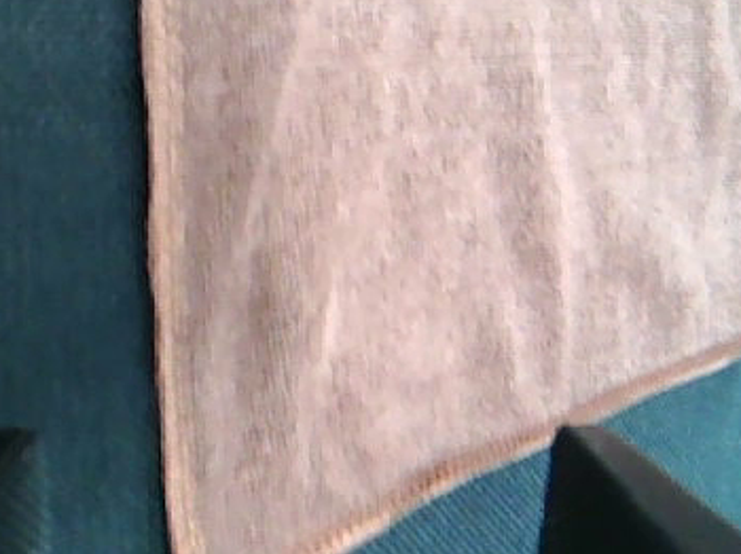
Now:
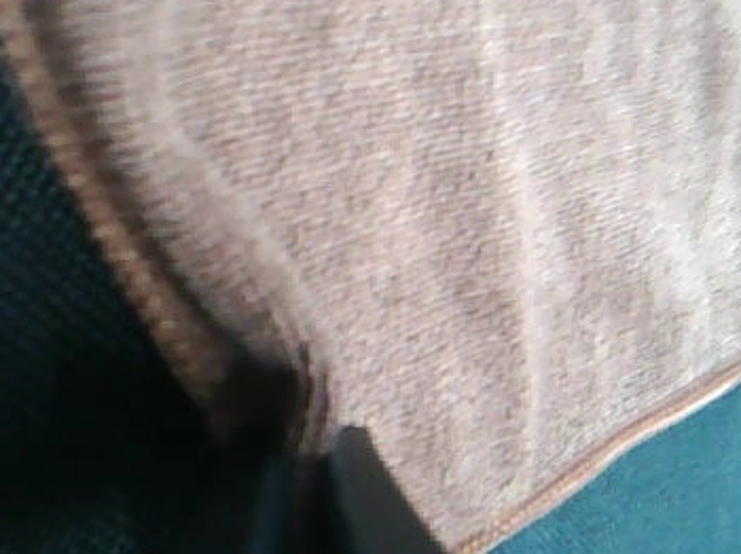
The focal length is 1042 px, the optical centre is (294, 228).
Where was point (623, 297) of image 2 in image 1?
[638, 272]
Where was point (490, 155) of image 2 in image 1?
[539, 143]
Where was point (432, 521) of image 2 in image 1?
[498, 415]
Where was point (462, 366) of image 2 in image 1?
[517, 300]
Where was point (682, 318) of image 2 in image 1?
[686, 298]
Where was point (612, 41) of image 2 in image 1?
[628, 71]
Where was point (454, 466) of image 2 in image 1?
[514, 376]
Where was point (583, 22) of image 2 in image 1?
[606, 54]
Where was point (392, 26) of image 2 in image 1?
[474, 43]
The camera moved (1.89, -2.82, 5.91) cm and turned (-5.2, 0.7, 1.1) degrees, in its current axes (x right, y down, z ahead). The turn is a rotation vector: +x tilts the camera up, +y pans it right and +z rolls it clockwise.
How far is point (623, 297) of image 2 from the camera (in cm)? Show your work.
In image 1: (638, 272)
Lens distortion: small
Corrected for the turn = (638, 272) rotated by (5.2, -0.7, -1.1) degrees = (624, 171)
Disparity in y = 171 − 297 = -126 px
Pixels from centre = 171 − 228 = -57 px
Depth = (focal length × move down − pixels from centre × move ahead) ÷ disparity = (1042 × (-2.82) − (-57) × 5.91) ÷ (-126) = (-2938.44 − (-336.87)) ÷ (-126) = -2601.57 ÷ (-126) = 20.6 cm
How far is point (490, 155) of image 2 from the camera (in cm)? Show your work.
In image 1: (539, 143)
Lens distortion: small
Corrected for the turn = (539, 143) rotated by (5.2, -0.7, -1.1) degrees = (526, 43)
Disparity in y = 43 − 155 = -112 px
Pixels from centre = 43 − 228 = -185 px
Depth = (focal length × move down − pixels from centre × move ahead) ÷ disparity = (1042 × (-2.82) − (-185) × 5.91) ÷ (-112) = (-2938.44 − (-1093.35)) ÷ (-112) = -1845.09 ÷ (-112) = 16.5 cm
